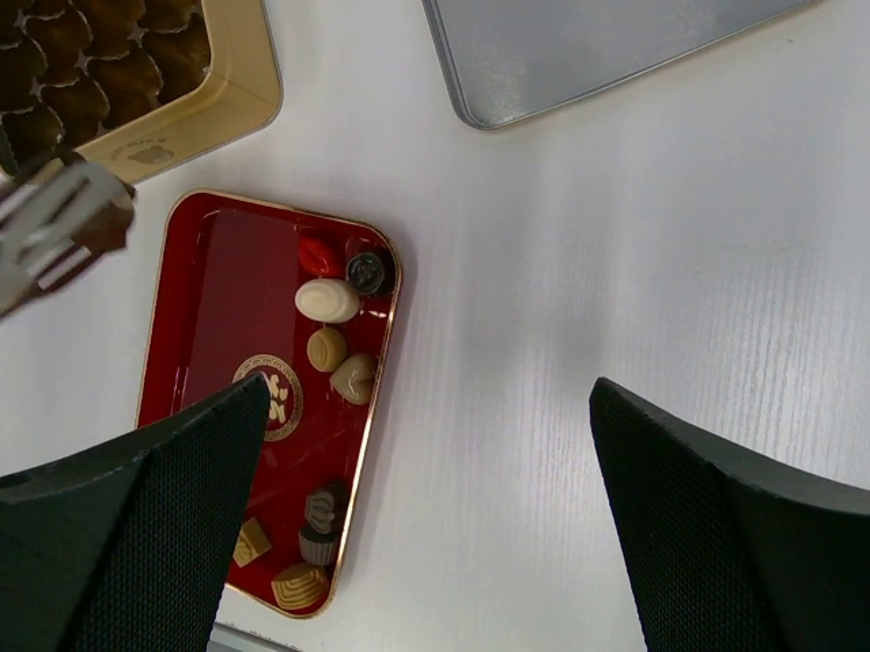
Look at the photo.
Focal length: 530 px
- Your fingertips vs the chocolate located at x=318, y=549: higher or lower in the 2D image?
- In the 2D image, the fingertips appear higher than the chocolate located at x=318, y=549.
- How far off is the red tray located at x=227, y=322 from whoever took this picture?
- Looks like 0.346 metres.
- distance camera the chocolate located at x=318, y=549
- Roughly 0.309 metres from the viewpoint.
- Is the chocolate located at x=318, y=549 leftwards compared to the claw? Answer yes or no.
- yes
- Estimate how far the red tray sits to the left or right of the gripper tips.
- Roughly 0.134 metres to the left.
